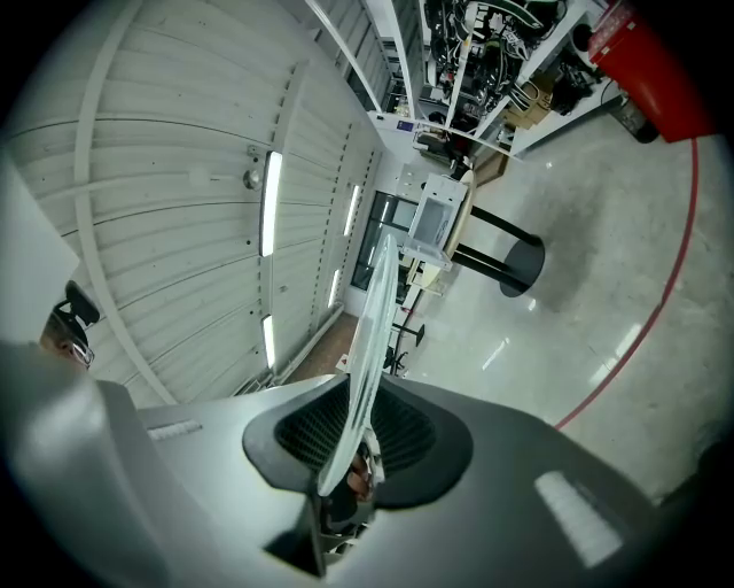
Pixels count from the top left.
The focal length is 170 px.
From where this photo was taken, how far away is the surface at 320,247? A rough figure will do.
418 cm

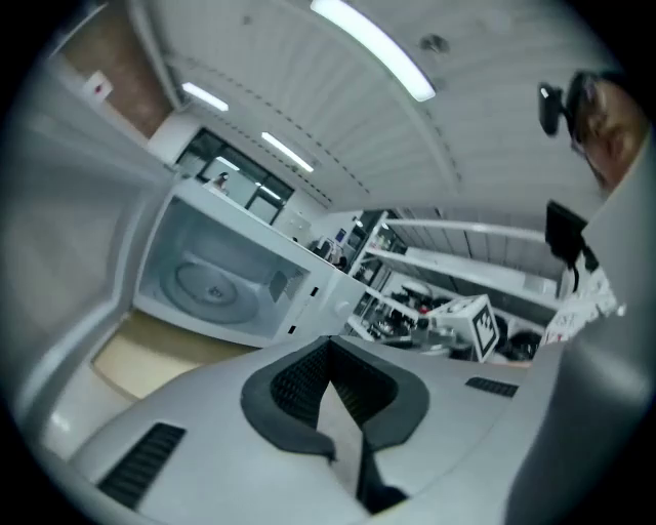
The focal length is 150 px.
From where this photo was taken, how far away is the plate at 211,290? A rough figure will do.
36 cm

